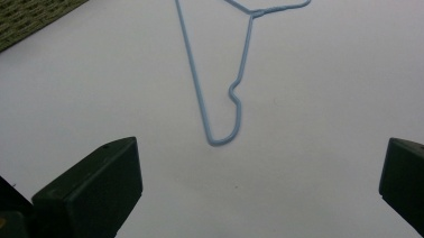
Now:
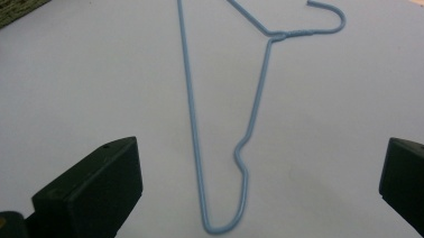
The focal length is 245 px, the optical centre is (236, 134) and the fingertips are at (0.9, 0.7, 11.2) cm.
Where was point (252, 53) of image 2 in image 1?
[238, 28]
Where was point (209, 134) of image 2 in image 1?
[207, 82]
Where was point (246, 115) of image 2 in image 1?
[236, 66]
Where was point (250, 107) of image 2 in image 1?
[239, 61]
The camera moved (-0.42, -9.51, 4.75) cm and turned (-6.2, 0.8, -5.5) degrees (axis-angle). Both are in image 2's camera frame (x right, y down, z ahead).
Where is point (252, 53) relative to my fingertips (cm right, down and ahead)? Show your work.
Same point in image 1: (238, 28)
Lens distortion: small
Without the rotation = (238, 28) rotated by (6.2, -0.8, 5.5) degrees = (247, -5)
Disparity in y = -5 - 53 = -58 px
Pixels from centre = -5 - 134 = -139 px
Depth = (focal length * move down - pixels from centre * move ahead) / disparity = (245 * (-9.51) - (-139) * 4.75) / (-58) = (-2329.95 - (-660.25)) / (-58) = -1669.7 / (-58) = 28.8 cm
Right of the camera = (x - centre x) * depth / focal length = (252 - 236) * 28.8 / 245 = 1.9 cm
Down from the camera = (y - centre y) * depth / focal length = (53 - 134) * 28.8 / 245 = -9.5 cm
From the fingertips = (right, down, depth) - fingertips = (1.9, -9.5, 28.8) - (0.9, 0.7, 11.2) = (1.0, -10.2, 17.6) cm
Between the fingers? no
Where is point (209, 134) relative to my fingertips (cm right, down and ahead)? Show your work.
Same point in image 1: (207, 82)
Lens distortion: small
Without the rotation = (207, 82) rotated by (6.2, -0.8, 5.5) degrees = (209, 51)
Disparity in y = 51 - 134 = -83 px
Pixels from centre = 51 - 134 = -83 px
Depth = (focal length * move down - pixels from centre * move ahead) / disparity = (245 * (-9.51) - (-83) * 4.75) / (-83) = (-2329.95 - (-394.25)) / (-83) = -1935.7 / (-83) = 23.3 cm
Right of the camera = (x - centre x) * depth / focal length = (209 - 236) * 23.3 / 245 = -2.6 cm
Down from the camera = (y - centre y) * depth / focal length = (134 - 134) * 23.3 / 245 = 0.0 cm
From the fingertips = (right, down, depth) - fingertips = (-2.6, 0.0, 23.3) - (0.9, 0.7, 11.2) = (-3.5, -0.7, 12.1) cm
Between the fingers? no
